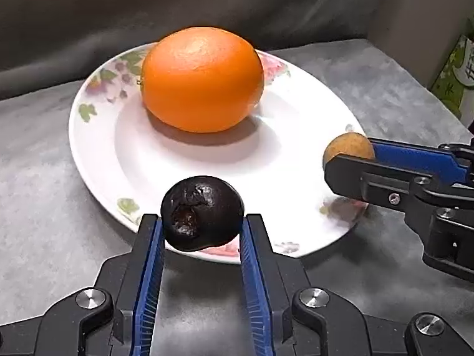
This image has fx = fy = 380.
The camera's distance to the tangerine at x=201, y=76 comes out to 8.2 inches.
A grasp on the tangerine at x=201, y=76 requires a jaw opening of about 2.8 inches.
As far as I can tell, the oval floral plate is 8.2 inches from the camera.
